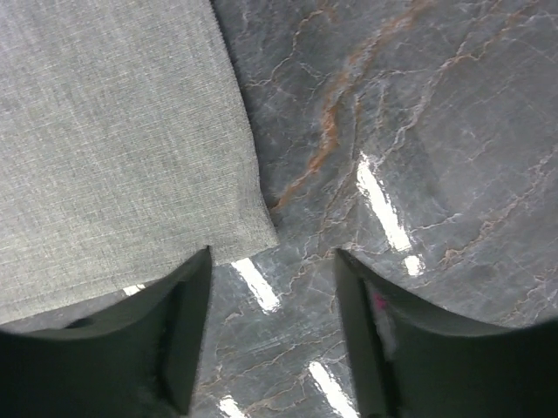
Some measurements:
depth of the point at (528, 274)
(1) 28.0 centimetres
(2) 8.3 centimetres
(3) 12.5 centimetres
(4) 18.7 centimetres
4
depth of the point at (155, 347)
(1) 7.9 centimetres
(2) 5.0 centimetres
1
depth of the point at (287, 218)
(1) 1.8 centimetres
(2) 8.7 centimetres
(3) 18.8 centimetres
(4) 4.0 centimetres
3
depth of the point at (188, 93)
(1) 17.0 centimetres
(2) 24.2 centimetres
1
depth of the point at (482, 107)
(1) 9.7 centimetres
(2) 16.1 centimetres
2
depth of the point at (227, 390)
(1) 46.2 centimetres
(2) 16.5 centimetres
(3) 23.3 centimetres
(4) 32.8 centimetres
3
